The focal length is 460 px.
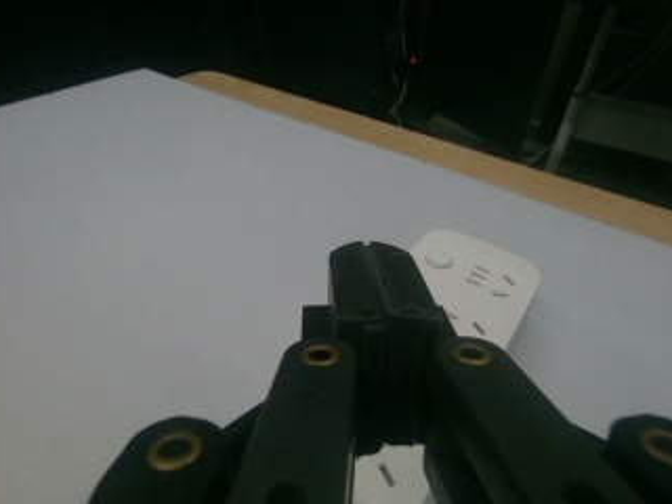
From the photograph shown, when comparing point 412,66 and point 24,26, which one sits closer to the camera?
point 24,26

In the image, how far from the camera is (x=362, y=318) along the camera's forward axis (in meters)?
0.077

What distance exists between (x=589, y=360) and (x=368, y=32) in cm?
145.0

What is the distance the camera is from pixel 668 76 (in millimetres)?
1589

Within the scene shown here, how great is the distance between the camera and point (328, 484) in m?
0.049

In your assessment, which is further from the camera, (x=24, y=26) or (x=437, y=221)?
(x=24, y=26)

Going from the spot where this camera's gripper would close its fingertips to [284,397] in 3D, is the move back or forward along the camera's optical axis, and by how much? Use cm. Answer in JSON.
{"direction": "back", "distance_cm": 5.0}

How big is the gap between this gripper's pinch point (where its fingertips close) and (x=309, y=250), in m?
0.186

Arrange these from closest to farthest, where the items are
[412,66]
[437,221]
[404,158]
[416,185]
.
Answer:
1. [437,221]
2. [416,185]
3. [404,158]
4. [412,66]

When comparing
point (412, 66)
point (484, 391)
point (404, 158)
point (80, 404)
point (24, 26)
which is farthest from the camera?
point (412, 66)

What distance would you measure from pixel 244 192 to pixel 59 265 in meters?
0.138

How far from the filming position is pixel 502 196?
373 millimetres

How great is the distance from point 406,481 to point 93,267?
215 millimetres

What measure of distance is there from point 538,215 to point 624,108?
4.753 feet

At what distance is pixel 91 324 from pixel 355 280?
19.8cm

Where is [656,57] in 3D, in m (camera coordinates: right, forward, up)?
(1.084, 1.586, 0.659)

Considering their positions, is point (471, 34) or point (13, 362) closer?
point (13, 362)

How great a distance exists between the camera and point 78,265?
0.268 m

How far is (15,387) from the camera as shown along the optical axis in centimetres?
20.0

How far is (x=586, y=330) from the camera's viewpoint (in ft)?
0.859

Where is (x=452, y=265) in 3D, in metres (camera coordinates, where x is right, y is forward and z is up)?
(0.063, 0.252, -0.007)

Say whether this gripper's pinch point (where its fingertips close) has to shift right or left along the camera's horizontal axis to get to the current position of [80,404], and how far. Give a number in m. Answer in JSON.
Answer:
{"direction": "left", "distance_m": 0.118}

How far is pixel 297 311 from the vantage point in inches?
9.98

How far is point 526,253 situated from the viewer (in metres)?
0.315

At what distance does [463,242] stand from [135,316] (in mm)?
188

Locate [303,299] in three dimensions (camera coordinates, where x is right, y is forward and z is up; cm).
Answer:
(-1.9, 26.2, -2.7)

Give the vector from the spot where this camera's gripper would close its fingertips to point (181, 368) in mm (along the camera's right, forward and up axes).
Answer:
(-79, 104, -48)
